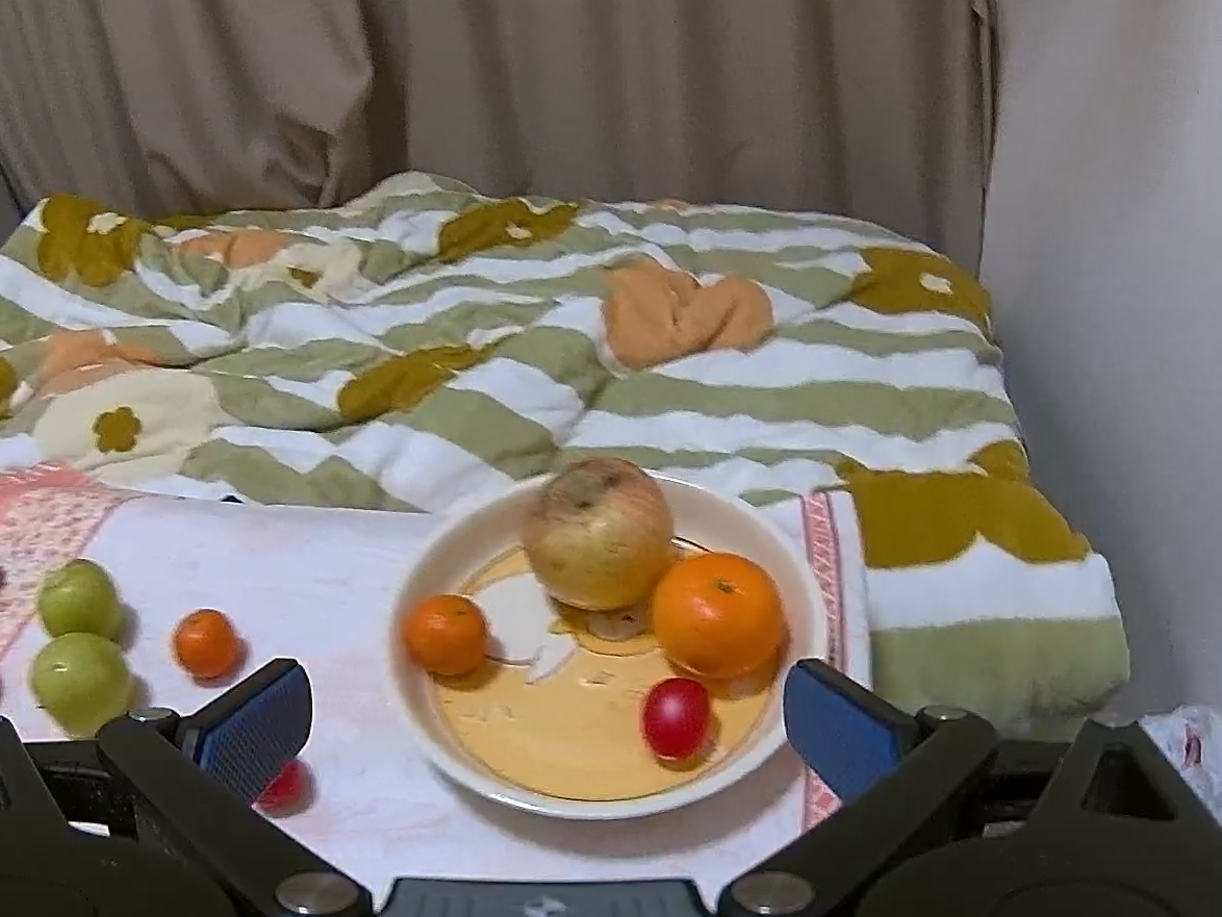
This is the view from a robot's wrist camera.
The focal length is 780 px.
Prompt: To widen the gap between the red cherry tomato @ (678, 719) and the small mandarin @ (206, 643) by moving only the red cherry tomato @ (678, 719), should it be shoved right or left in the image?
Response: Right

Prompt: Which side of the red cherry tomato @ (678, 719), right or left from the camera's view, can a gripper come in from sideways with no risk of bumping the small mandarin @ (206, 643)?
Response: Right

